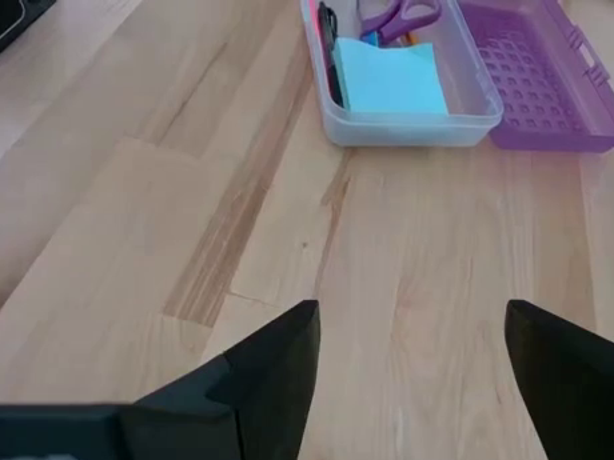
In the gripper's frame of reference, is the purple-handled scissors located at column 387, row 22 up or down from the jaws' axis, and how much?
up by 10.1 cm
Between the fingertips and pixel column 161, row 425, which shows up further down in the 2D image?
pixel column 161, row 425
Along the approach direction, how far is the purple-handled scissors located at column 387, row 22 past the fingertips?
about 29.9 cm
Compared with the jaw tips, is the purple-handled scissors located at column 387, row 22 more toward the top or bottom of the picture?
top
